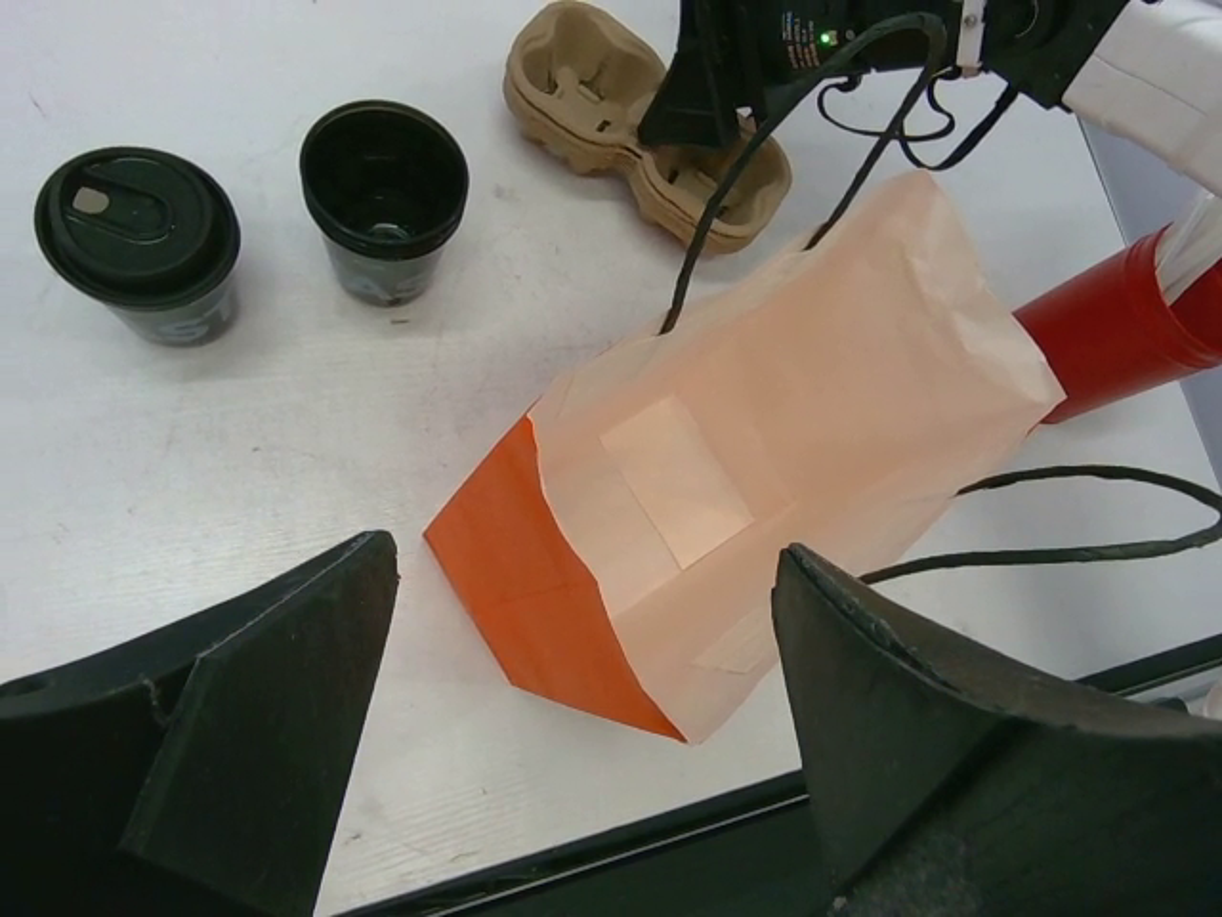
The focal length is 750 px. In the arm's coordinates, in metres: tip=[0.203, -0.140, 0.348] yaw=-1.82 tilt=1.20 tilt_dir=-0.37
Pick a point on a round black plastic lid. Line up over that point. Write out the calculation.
Round black plastic lid: at (134, 224)
Where the gripper would land: (437, 645)
Error right in the picture ≈ -0.172 m
Error up in the picture ≈ 0.189 m
Picture right, in the arm's axes = (cos(yaw), sin(yaw)) = (cos(-1.82), sin(-1.82)) = (-0.247, -0.969)
Picture up, in the arm's axes = (-sin(yaw), cos(yaw)) = (0.969, -0.247)
Move = error right · picture right + error up · picture up = -0.172 · (-0.247, -0.969) + 0.189 · (0.969, -0.247) = (0.226, 0.120) m
New position = tip + move = (0.203, -0.140) + (0.226, 0.120) = (0.429, -0.020) m
Length of the move = √(0.226² + 0.120²) = 0.256 m
Lined up to begin with (within 0.02 m)? 0.256 ≥ 0.02, so no
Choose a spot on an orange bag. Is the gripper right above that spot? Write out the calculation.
Orange bag: at (821, 402)
Where the gripper would land: (437, 645)
Error right in the picture ≈ 0.184 m
Error up in the picture ≈ 0.127 m
Picture right, in the arm's axes = (cos(yaw), sin(yaw)) = (cos(-1.82), sin(-1.82)) = (-0.247, -0.969)
Picture up, in the arm's axes = (-sin(yaw), cos(yaw)) = (0.969, -0.247)
Move = error right · picture right + error up · picture up = 0.184 · (-0.247, -0.969) + 0.127 · (0.969, -0.247) = (0.078, -0.210) m
New position = tip + move = (0.203, -0.140) + (0.078, -0.210) = (0.281, -0.350) m
Length of the move = √(0.078² + (-0.210)²) = 0.224 m
Lined up (within 0.02 m)? 0.224 ≥ 0.02, so no
